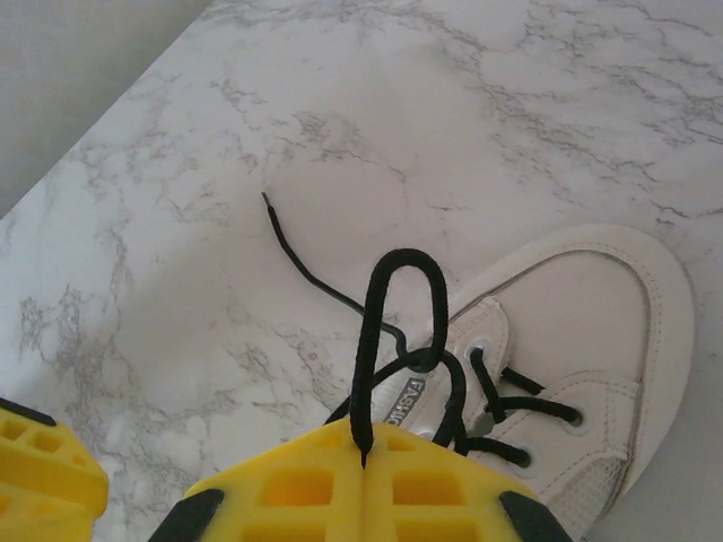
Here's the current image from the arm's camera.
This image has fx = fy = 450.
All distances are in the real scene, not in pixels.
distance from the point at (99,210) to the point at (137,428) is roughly 23.1 centimeters
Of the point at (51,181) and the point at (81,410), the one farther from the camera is the point at (51,181).
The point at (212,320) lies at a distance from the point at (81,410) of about 10.8 centimeters.
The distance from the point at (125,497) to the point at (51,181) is 38.3 centimeters.
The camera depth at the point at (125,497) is 24.1 centimeters.
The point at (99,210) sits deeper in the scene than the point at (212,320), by 12.4 centimeters.
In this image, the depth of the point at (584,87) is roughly 24.9 centimeters.
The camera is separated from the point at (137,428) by 26.1 centimeters.
